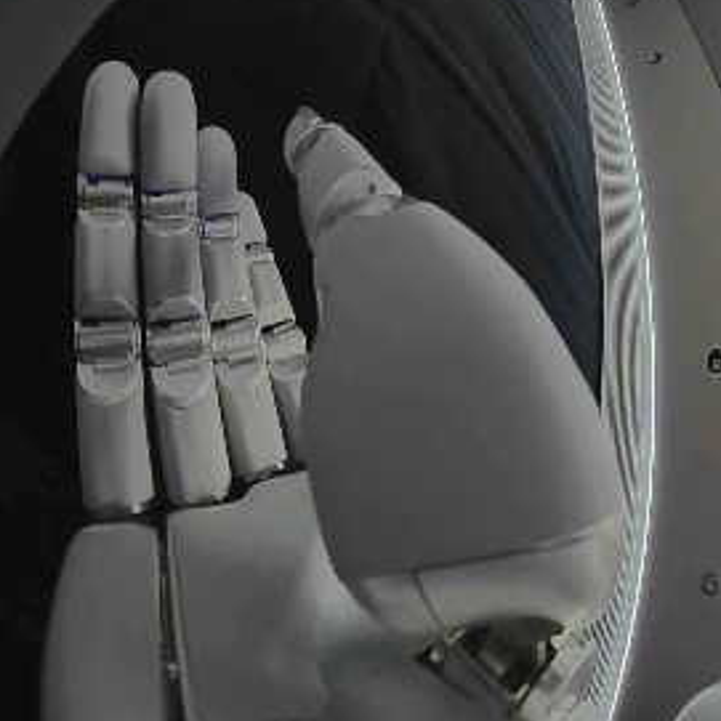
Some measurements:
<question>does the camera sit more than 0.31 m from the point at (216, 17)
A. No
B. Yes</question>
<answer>B</answer>
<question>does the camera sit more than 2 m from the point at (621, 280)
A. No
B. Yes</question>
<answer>A</answer>
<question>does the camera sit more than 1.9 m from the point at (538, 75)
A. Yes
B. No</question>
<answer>B</answer>
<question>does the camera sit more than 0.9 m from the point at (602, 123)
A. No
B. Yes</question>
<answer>B</answer>
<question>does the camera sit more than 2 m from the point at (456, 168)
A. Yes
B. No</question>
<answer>B</answer>
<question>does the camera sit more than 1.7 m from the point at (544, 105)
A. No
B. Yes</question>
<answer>A</answer>
